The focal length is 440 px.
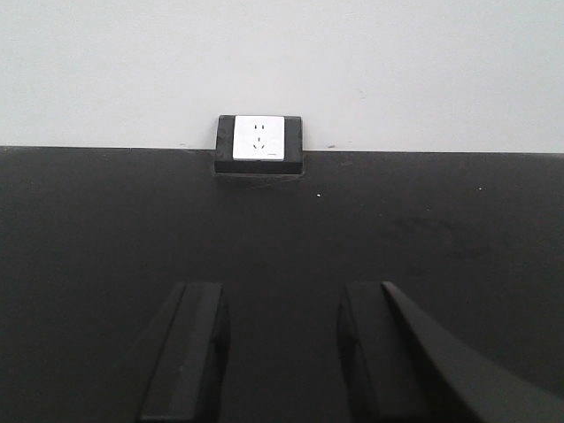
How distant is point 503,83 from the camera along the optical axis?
726 mm

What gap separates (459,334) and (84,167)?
2.020ft

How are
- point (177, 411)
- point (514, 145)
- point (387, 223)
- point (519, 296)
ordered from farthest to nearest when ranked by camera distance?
point (514, 145) > point (387, 223) > point (519, 296) > point (177, 411)

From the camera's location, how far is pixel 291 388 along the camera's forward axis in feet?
1.33

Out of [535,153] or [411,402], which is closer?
[411,402]

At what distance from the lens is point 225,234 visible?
1.938 ft

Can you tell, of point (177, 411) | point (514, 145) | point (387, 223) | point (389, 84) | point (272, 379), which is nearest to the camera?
point (177, 411)

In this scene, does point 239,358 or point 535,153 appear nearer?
point 239,358

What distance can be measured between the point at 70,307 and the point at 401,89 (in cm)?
58.7

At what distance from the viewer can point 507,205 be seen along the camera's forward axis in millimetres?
656

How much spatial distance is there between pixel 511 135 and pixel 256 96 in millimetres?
457

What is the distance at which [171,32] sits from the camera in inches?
26.95

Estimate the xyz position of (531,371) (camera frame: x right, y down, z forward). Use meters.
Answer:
(0.237, 0.152, 0.424)

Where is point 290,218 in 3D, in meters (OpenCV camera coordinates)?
(0.012, 0.009, 0.623)

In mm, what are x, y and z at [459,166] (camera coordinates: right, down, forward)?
(305, -77, 752)

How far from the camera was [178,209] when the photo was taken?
63.7 cm

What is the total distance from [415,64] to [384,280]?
38.4cm

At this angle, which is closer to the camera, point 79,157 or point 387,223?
point 387,223

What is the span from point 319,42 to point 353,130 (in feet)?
0.55

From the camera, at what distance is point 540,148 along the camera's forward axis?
0.79m

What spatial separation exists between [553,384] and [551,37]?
53.9cm

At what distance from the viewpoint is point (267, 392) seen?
400mm

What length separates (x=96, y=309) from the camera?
0.48 meters
